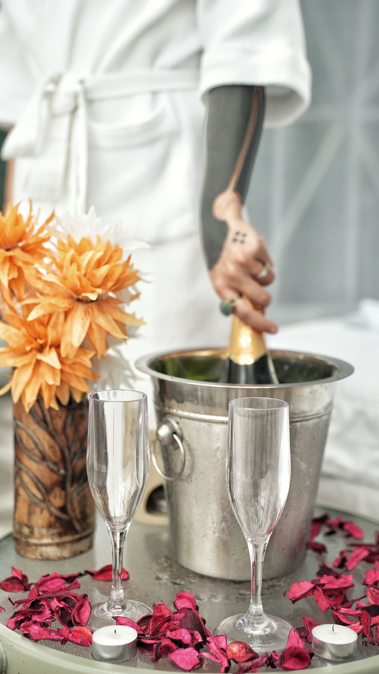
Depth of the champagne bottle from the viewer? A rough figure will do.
1.09 m
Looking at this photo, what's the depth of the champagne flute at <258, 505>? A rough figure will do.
0.85 m
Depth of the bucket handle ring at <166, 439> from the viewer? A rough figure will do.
1.00 m
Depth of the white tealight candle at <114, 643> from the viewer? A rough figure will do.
0.83 m
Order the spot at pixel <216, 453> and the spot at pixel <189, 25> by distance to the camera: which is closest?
the spot at pixel <216, 453>
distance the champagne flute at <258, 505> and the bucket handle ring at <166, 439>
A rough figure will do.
0.18 m
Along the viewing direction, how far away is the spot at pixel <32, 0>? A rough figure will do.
1.31 m
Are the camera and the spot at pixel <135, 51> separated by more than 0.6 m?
yes
